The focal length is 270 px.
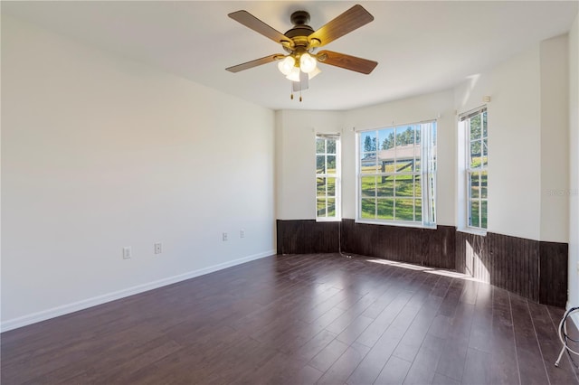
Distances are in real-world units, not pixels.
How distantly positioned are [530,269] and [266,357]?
116 inches

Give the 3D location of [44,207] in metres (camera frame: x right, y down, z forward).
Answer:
(-2.28, 0.14, 2.49)

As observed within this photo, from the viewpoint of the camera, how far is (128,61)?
304 centimetres

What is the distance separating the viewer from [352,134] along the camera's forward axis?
5027 millimetres

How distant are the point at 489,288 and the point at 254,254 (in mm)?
3352

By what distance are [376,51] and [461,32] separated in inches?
30.0

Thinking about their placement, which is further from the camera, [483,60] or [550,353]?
[483,60]

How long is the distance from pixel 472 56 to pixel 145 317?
440cm

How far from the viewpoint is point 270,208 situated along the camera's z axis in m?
4.99

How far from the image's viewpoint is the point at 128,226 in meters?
3.06

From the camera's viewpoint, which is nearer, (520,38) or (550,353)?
(550,353)

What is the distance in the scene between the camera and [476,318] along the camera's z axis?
2502 millimetres

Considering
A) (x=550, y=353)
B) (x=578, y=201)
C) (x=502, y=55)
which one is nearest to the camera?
(x=550, y=353)

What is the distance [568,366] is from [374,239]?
9.81 ft

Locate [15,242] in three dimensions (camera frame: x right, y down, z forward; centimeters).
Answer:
(-239, 44, 233)

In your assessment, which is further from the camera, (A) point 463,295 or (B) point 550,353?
(A) point 463,295

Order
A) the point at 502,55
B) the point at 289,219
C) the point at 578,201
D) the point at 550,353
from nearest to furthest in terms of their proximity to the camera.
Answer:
the point at 550,353, the point at 578,201, the point at 502,55, the point at 289,219

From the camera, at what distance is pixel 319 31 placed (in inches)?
76.1

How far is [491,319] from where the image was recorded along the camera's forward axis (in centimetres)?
249

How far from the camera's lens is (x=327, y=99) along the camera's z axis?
4430 mm

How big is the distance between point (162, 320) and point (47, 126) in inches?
83.3

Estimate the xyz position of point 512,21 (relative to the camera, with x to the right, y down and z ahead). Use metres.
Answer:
(1.97, -1.51, 2.36)

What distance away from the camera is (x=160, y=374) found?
1.77 metres
